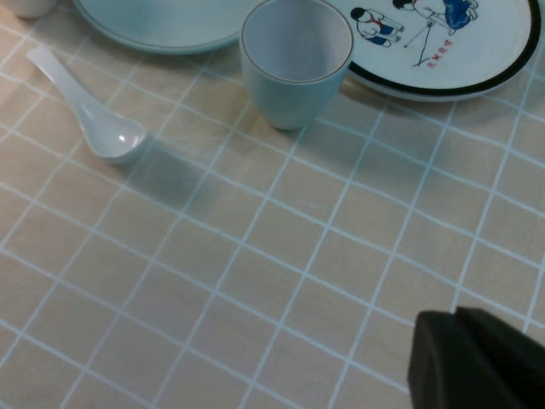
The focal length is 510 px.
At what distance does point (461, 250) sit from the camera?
0.361m

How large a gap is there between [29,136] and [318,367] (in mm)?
266

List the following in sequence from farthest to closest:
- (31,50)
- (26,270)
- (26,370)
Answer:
(31,50) > (26,270) > (26,370)

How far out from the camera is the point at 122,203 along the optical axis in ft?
1.192

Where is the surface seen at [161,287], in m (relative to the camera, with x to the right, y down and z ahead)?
(-0.074, 0.055, 0.340)

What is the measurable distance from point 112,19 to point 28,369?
0.272 meters

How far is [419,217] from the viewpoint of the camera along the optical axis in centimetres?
37.0

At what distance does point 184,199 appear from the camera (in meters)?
0.367

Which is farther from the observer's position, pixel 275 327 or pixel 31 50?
pixel 31 50

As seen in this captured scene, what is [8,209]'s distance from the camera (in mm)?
358

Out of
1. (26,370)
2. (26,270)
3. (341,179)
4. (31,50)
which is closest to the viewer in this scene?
(26,370)

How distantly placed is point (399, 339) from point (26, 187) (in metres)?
0.277

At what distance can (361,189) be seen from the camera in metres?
0.377

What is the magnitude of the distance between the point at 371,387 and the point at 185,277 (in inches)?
5.45

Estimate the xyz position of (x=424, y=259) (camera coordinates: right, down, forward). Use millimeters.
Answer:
(105, 38, 356)

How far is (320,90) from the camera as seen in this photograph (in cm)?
33.2

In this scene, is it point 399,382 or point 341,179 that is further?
point 341,179

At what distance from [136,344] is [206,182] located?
12.2 cm

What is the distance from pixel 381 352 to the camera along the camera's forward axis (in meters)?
0.329

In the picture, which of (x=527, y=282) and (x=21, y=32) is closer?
(x=527, y=282)

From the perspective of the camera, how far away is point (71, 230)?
353mm

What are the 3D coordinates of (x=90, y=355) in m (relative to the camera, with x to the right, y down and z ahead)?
(-0.114, 0.095, 0.320)

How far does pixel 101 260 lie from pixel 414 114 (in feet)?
0.848
